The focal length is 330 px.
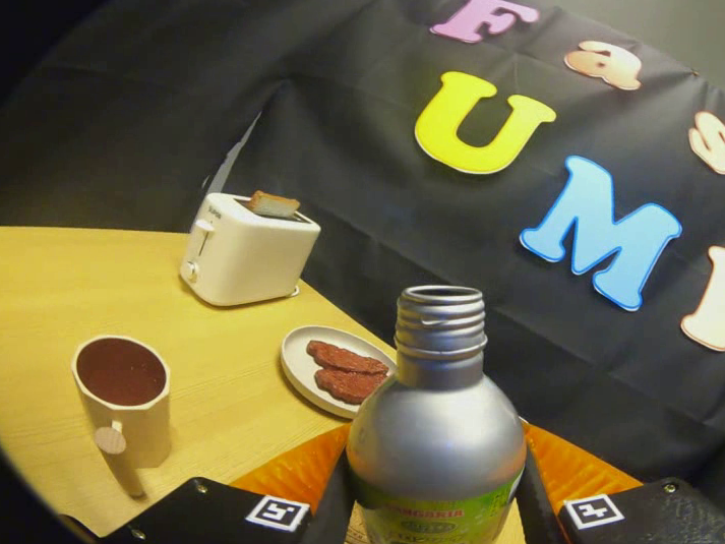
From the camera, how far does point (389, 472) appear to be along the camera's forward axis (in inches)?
3.32

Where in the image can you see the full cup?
[123,401]

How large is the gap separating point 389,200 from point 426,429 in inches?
27.10

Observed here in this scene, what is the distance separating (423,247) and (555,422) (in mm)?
519

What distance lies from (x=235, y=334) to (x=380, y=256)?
391 millimetres

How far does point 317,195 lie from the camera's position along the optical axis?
813 millimetres

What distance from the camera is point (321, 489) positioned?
0.084 m

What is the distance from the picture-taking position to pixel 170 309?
41.6 centimetres

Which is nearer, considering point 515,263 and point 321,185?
point 515,263

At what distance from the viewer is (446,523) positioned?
78mm

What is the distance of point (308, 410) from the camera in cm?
34.5

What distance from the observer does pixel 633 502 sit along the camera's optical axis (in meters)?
0.043

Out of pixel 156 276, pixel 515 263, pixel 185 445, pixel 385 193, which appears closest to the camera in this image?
pixel 185 445

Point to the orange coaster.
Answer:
[359,532]

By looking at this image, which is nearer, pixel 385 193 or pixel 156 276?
pixel 156 276

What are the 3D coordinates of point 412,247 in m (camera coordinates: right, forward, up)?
(0.104, 0.702, 0.060)

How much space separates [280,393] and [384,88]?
32.65 inches

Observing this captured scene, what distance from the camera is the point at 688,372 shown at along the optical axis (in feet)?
1.350

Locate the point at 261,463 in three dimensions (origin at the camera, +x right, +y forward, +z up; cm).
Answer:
(-10.4, 24.7, -19.2)
